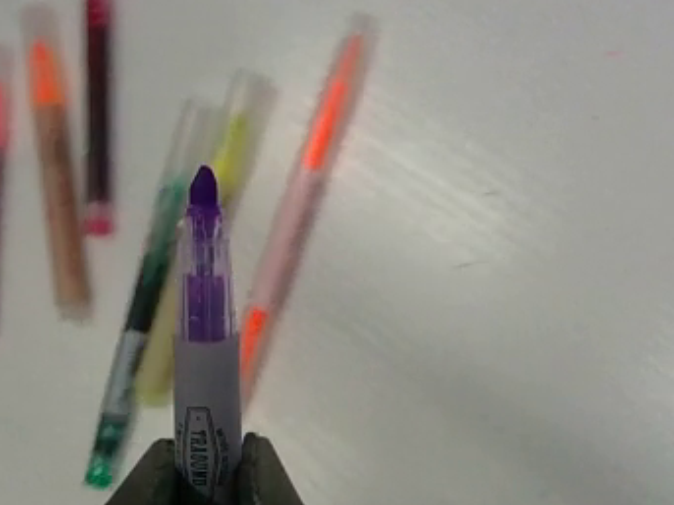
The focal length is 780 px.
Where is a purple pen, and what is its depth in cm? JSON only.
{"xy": [205, 378], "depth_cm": 12.6}
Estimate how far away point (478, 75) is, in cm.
23.7
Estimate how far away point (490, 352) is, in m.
0.235
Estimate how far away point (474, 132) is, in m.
0.237
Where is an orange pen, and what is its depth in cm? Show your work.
Location: (48, 99)
Edge pixels: (35, 4), (75, 316)
Apparent size = sqrt((75 - 35)^2 + (316 - 4)^2) = 315 px
Real size ≈ 12.1 cm
Distance = focal length * real size / apparent size = 780 * 12.1 / 315 = 30.0 cm
